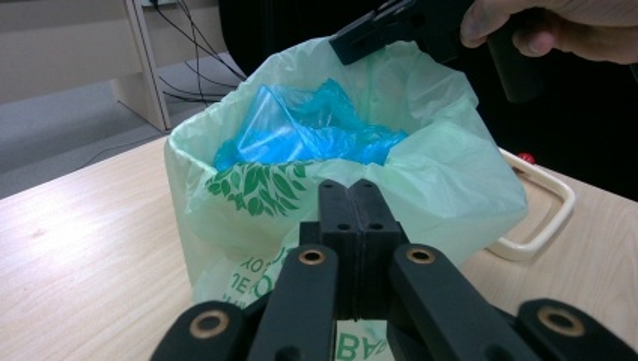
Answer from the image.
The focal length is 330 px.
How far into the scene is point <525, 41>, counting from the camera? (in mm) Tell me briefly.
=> From where the picture was taken, point <525, 41> is about 194 millimetres away.
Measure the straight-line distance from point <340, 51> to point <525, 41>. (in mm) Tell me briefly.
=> Taking depth into account, point <340, 51> and point <525, 41> are 122 millimetres apart.
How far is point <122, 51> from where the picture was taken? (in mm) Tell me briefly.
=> From the viewpoint of this photo, point <122, 51> is 1417 millimetres away.
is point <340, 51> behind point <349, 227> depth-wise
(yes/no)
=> Yes.
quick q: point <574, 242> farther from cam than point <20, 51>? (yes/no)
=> No.
